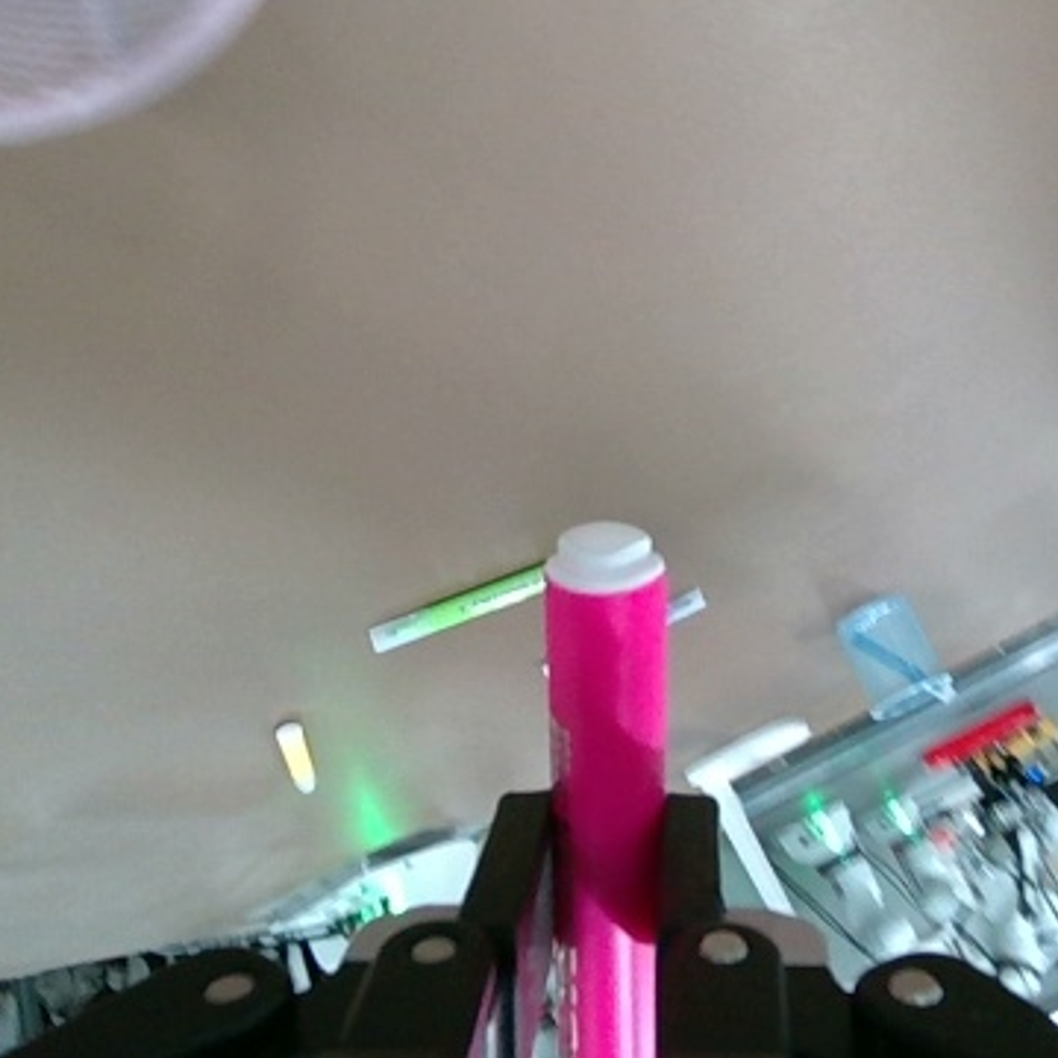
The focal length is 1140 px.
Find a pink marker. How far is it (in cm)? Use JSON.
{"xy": [603, 601], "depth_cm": 13.5}
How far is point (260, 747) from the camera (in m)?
0.765
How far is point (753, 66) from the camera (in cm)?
38.6
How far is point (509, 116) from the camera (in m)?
0.359
